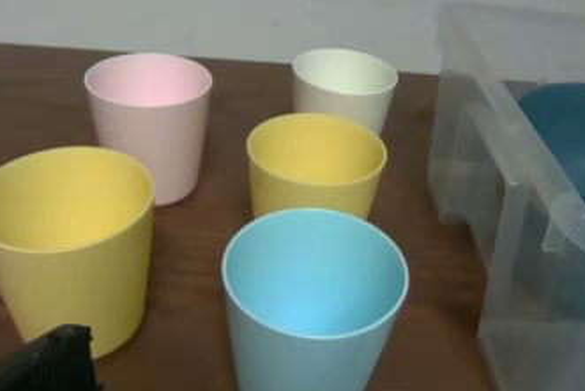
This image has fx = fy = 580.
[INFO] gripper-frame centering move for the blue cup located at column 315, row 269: left 20 millimetres / down 102 millimetres
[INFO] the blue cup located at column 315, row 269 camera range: 276 millimetres
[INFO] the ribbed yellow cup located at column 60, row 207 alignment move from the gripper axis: left 151 millimetres / down 84 millimetres
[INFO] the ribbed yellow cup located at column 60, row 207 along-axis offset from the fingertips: 178 millimetres
